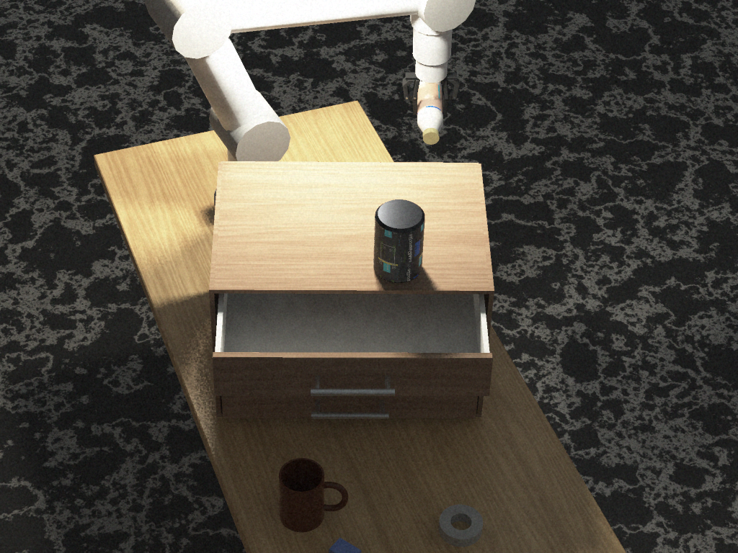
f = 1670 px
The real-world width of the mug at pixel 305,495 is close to ten centimetres.
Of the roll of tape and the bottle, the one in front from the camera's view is the roll of tape.
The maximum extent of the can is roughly thirteen centimetres.
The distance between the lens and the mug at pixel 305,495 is two hundred forty-seven centimetres.
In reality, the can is seven centimetres wide.
